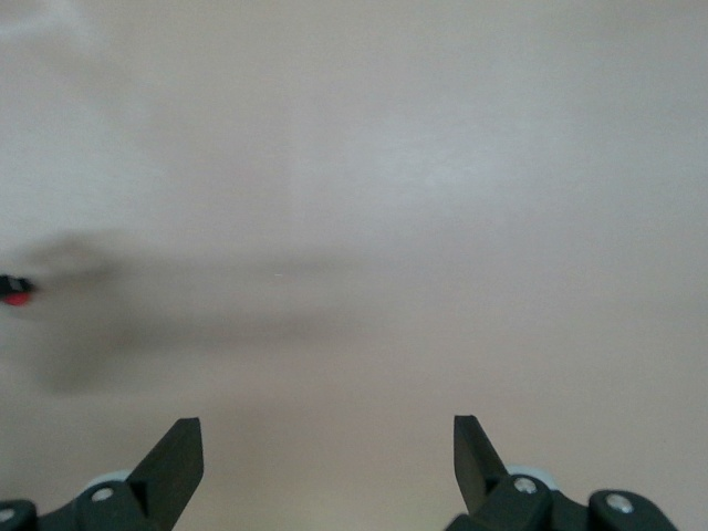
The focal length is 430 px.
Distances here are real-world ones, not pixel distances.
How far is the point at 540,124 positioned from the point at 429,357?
1.217 feet

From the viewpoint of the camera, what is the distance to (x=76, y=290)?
64.4 centimetres

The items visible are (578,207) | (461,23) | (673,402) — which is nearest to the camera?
(461,23)

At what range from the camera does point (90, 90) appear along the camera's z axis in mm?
597

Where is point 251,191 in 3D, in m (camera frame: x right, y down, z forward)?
(-0.152, -0.109, 0.617)

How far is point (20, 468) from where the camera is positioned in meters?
0.684

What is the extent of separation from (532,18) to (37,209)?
29.63 inches

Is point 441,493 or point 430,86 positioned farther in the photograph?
point 441,493

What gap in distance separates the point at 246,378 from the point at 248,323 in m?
0.089

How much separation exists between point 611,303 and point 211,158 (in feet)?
2.038

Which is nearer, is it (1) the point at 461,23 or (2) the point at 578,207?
(1) the point at 461,23

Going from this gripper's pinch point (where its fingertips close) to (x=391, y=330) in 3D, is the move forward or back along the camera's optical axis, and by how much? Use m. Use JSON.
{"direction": "forward", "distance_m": 0.481}

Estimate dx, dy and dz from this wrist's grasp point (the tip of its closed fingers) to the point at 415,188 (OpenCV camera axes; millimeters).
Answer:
(94, -172, 447)

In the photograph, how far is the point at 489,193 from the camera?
0.610 metres

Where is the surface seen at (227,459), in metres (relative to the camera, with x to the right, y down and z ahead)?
(-0.207, 0.307, 0.679)

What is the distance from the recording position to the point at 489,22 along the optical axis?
57.1cm

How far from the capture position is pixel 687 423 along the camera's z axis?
655 mm

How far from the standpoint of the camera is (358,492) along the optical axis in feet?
2.244

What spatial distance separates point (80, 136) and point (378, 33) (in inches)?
17.61

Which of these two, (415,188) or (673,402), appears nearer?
(415,188)

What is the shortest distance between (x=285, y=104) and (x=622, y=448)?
72.9 cm

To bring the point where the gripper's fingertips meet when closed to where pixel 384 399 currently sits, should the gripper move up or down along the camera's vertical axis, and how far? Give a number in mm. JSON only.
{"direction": "down", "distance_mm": 145}

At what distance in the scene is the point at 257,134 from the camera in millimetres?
604

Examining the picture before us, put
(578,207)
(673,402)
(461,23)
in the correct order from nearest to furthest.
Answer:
(461,23), (578,207), (673,402)

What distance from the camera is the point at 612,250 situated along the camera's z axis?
2.027 ft

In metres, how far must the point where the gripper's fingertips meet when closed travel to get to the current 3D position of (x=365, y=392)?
0.514

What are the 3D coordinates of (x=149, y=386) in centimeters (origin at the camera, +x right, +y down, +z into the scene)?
(-32.3, 18.7, 66.5)
